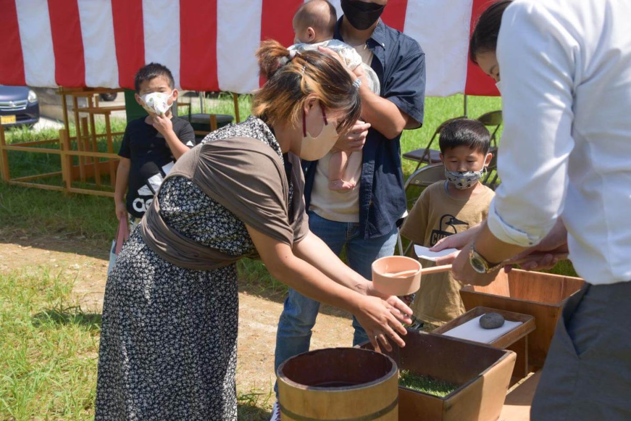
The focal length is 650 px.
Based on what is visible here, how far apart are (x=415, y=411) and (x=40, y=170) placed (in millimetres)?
7737

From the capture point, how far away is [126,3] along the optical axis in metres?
4.87

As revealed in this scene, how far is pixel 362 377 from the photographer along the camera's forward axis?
5.39ft

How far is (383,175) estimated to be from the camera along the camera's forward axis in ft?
8.51

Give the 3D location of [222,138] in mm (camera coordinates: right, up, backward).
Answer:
(-244, 190, -1716)

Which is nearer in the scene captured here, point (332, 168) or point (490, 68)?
point (490, 68)

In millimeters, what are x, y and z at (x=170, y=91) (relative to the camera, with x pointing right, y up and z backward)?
(-763, 627, -3443)

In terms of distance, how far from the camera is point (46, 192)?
703 centimetres

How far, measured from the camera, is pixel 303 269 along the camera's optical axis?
1.70 metres

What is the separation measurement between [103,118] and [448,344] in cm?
1251

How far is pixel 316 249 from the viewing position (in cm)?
201

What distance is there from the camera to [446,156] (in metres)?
2.84

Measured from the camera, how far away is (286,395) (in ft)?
4.65

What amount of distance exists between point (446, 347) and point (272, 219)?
601mm

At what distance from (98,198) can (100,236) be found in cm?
117

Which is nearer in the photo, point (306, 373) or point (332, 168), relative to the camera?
point (306, 373)

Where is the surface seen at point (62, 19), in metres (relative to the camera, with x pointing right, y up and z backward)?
(-2.04, 1.54, -5.29)

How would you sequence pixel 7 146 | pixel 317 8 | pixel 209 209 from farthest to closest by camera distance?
pixel 7 146, pixel 317 8, pixel 209 209

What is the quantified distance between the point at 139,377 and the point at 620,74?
1.42 m

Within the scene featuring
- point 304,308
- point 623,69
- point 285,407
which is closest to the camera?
point 623,69

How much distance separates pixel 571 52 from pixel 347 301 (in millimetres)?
871

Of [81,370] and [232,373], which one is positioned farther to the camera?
[81,370]

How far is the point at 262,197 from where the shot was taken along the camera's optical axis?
1.63m
